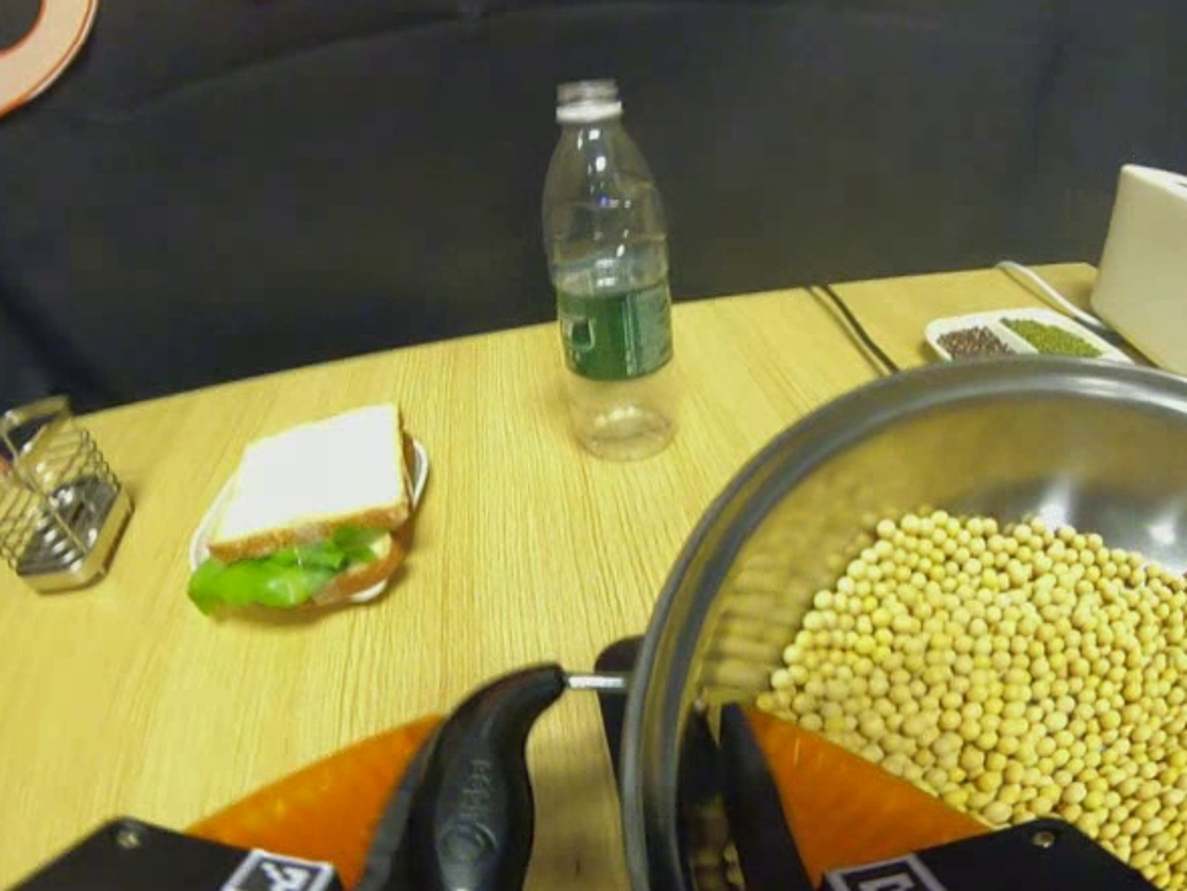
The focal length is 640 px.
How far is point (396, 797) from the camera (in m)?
0.09
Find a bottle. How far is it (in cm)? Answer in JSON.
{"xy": [599, 196], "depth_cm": 25.4}
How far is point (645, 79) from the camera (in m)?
0.43
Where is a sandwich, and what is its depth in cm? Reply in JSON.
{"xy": [313, 508], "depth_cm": 27.2}
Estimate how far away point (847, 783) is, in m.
0.09
